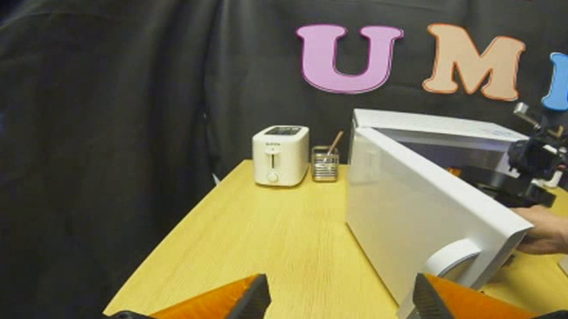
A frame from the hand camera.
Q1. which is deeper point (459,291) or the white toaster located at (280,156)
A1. The white toaster located at (280,156).

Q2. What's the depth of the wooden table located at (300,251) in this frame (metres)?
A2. 0.446 m.

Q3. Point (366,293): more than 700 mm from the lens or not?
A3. No.

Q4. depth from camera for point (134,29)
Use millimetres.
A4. 518 mm.

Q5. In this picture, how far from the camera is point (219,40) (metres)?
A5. 0.777 m.

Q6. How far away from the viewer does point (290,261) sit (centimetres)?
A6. 42.2 cm.

